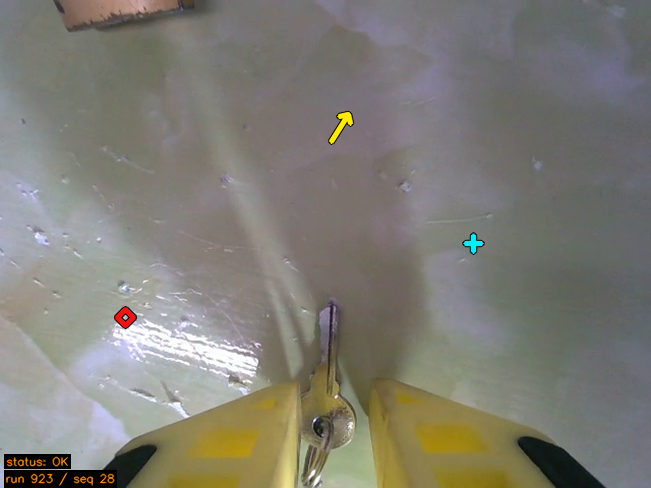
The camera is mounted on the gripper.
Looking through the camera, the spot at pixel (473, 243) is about 9 centimeters away.
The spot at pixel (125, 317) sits 10 centimeters from the camera.
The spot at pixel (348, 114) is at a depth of 9 centimeters.
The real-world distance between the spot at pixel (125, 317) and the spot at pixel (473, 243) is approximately 9 centimeters.
